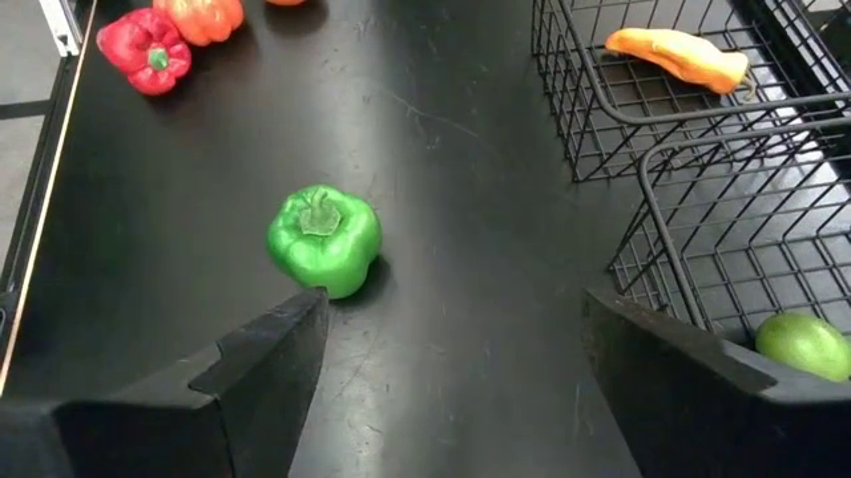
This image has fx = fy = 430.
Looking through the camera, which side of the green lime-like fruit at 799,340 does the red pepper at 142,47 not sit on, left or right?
Right

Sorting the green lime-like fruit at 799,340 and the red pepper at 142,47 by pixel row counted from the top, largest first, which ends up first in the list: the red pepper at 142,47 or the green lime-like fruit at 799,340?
The green lime-like fruit

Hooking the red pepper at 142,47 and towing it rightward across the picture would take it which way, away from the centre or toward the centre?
Toward the centre

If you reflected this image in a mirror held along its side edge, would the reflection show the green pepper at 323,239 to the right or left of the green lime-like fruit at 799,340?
Right

